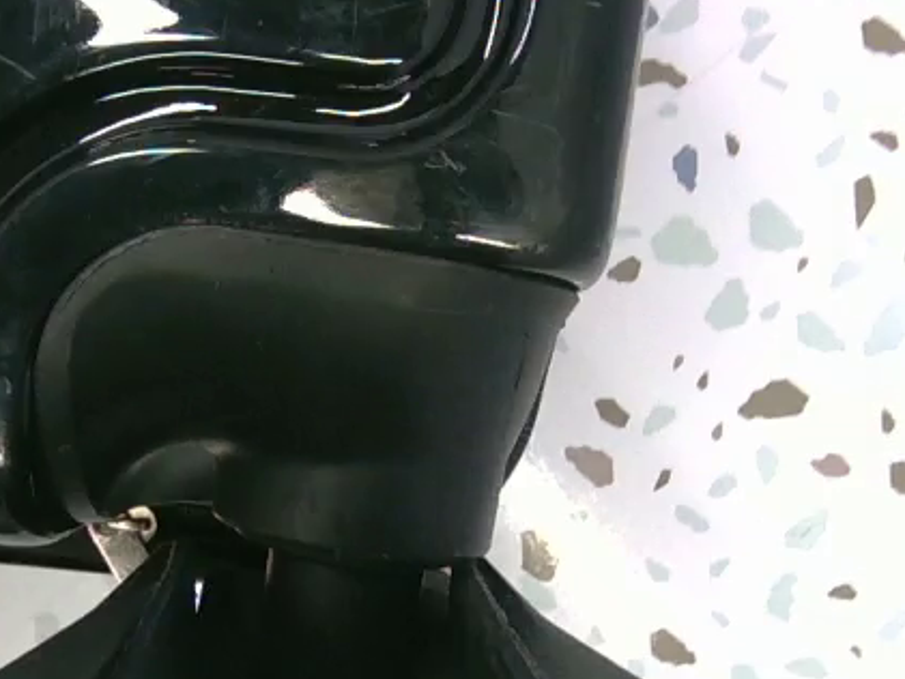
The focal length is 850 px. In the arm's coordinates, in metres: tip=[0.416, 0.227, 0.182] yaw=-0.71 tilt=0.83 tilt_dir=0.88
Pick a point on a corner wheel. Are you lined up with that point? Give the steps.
Corner wheel: pixel (327, 669)
Spot straight below the gripper: (325, 568)
Error right in the picture ≈ 0.001 m
Error up in the picture ≈ -0.011 m
Picture right, in the arm's axes = (cos(yaw), sin(yaw)) = (cos(-0.71), sin(-0.71)) = (0.758, -0.652)
Picture up, in the arm's axes = (-sin(yaw), cos(yaw)) = (0.652, 0.758)
Move = error right × picture right + error up × picture up = 0.001 × (0.758, -0.652) + (-0.011) × (0.652, 0.758) = (-0.006, -0.009) m
New position = tip + move = (0.416, 0.227) + (-0.006, -0.009) = (0.410, 0.218) m
Length of the move = √((-0.006)² + (-0.009)²) = 0.011 m
Lined up (within 0.02 m)? 0.011 < 0.02, so yes
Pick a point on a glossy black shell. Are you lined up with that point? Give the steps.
Glossy black shell: pixel (166, 132)
Spot straight below the gripper: (325, 568)
Error right in the picture ≈ -0.018 m
Error up in the picture ≈ 0.059 m
Picture right, in the arm's axes = (cos(yaw), sin(yaw)) = (cos(-0.71), sin(-0.71)) = (0.758, -0.652)
Picture up, in the arm's axes = (-sin(yaw), cos(yaw)) = (0.652, 0.758)
Move = error right × picture right + error up × picture up = -0.018 × (0.758, -0.652) + 0.059 × (0.652, 0.758) = (0.025, 0.056) m
New position = tip + move = (0.416, 0.227) + (0.025, 0.056) = (0.441, 0.283) m
Length of the move = √(0.025² + 0.056²) = 0.061 m
Lined up (within 0.02 m)? 0.061 ≥ 0.02, so no
